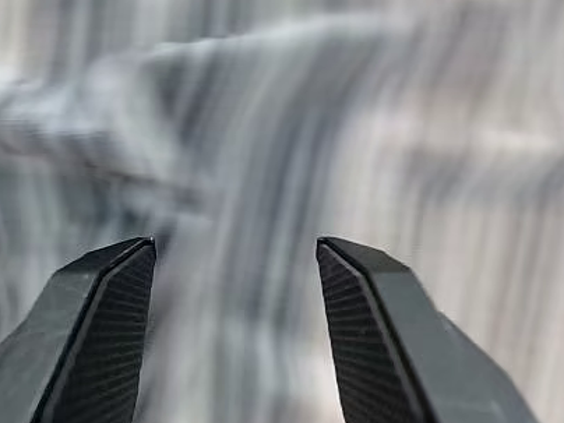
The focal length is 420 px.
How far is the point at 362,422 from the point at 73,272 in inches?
2.19

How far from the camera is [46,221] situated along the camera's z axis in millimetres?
121

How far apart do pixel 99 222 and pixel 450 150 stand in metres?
0.11

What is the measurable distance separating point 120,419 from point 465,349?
0.191 ft

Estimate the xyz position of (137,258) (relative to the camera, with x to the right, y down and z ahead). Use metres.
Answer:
(-0.030, 0.010, 0.085)

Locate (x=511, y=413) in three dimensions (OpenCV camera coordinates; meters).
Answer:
(0.029, 0.026, 0.056)

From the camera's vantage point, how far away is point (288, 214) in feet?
0.43

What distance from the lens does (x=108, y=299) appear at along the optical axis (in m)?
0.07

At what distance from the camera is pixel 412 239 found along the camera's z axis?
0.14 m

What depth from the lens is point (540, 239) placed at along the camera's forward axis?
0.469ft

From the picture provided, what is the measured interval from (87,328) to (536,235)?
0.450 ft

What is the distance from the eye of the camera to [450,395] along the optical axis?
2.22 inches

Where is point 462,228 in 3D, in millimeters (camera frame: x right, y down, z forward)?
(57, 5, 140)

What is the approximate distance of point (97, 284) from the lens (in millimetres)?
68

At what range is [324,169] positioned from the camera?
0.13 metres

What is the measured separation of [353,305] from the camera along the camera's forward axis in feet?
0.25

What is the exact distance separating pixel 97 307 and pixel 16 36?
0.10 m
